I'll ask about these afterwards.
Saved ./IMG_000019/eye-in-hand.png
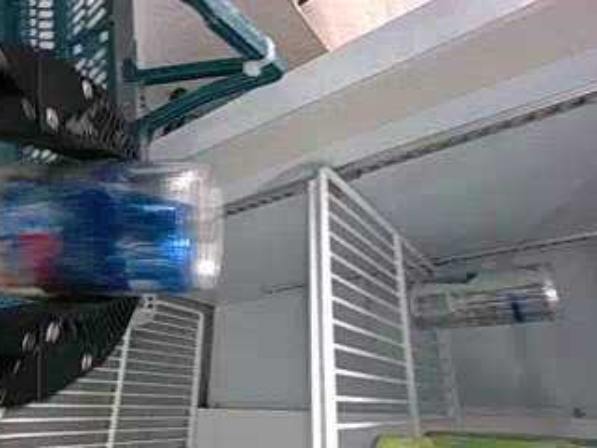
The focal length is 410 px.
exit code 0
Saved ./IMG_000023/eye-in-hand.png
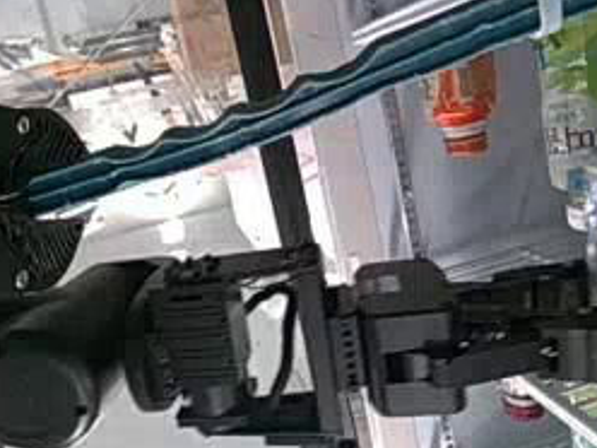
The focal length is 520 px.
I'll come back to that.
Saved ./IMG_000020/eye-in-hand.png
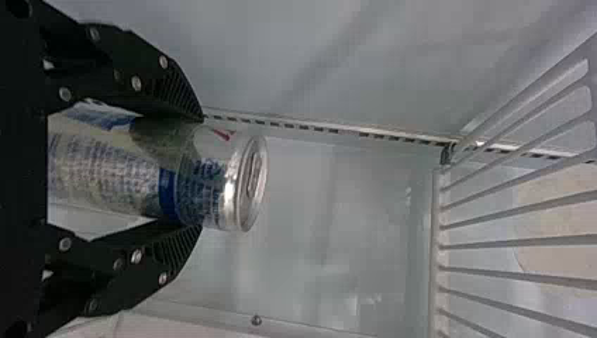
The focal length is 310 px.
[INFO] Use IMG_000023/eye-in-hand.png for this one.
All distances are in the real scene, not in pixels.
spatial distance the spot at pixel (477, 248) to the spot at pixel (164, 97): 42.5 cm.
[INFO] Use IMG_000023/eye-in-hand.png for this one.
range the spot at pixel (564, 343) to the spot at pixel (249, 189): 45.4 cm.
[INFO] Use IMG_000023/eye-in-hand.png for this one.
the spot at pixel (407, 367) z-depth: 25.4 cm.
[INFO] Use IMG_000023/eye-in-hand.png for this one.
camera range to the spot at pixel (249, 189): 65.0 cm.
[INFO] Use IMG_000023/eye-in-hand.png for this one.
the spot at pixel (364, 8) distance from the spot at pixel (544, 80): 23.6 cm.
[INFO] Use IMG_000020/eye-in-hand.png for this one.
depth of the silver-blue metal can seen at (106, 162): 14.2 cm.
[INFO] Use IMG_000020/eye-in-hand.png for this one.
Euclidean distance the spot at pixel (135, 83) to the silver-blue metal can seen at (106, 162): 4.2 cm.
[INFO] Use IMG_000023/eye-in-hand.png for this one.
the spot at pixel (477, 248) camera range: 65.4 cm.
